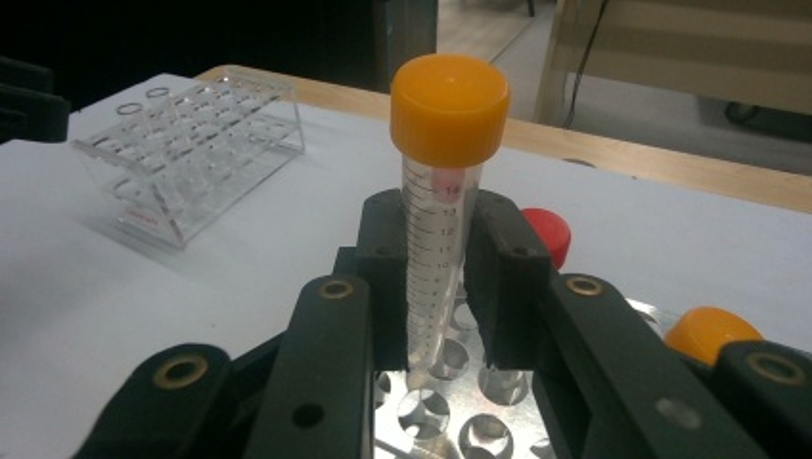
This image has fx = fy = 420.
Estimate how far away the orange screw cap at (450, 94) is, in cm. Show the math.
Real size ≈ 1.8 cm
Opposite edges: (450, 54), (450, 167)
Size in the image = 167 − 54 = 113 px
Distance from the camera = focal length × real size ÷ size in the image = 420 × 1.8 ÷ 113 = 6.7 cm
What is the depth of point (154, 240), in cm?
32.5
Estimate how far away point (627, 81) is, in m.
1.356
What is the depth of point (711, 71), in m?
1.236
